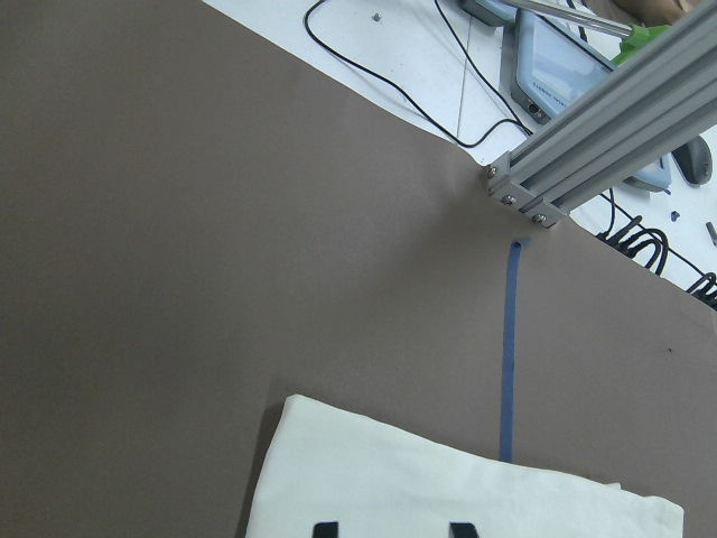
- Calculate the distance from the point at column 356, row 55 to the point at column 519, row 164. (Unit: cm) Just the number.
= 27.7
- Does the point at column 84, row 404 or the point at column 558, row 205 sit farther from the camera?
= point at column 558, row 205
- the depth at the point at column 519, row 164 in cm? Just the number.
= 38.5
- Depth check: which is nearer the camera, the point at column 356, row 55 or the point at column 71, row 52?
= point at column 71, row 52
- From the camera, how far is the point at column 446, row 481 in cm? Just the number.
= 29.0
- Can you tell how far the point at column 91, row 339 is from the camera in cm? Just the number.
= 22.9
